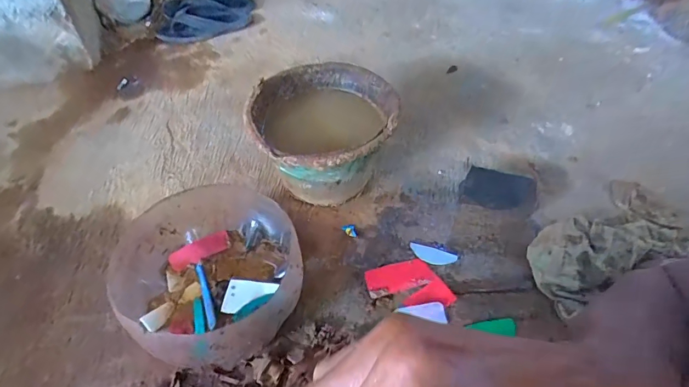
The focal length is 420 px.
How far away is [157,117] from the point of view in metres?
0.940

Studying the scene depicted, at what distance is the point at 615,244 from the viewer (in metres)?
0.607

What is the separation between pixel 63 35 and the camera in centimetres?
97.3

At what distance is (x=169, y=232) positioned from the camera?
2.134ft

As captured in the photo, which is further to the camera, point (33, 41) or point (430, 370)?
point (33, 41)

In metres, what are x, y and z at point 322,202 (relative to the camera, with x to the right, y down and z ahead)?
(-0.040, 0.016, 0.760)

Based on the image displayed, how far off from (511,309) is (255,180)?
49.6cm

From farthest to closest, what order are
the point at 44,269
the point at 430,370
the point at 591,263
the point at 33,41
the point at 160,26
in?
the point at 160,26
the point at 33,41
the point at 44,269
the point at 591,263
the point at 430,370

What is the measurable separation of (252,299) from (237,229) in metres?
0.130

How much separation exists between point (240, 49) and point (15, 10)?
478mm

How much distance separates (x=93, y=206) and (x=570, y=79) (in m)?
1.026

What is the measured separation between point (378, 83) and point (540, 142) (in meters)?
0.381

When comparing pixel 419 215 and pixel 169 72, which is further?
pixel 169 72

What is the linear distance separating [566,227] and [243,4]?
110.5 centimetres

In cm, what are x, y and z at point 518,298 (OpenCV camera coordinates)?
(25.9, 15.7, 63.4)

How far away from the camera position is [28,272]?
2.206 ft

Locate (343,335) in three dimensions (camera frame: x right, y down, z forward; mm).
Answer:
(-2, 202, 602)

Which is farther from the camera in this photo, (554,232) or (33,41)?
(33,41)

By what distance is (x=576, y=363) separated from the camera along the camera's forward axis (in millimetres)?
157

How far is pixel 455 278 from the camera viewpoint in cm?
65.9

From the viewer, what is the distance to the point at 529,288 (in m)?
0.643

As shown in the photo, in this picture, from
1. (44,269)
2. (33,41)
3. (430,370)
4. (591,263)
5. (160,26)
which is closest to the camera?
(430,370)

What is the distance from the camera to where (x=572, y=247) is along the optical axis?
2.108ft
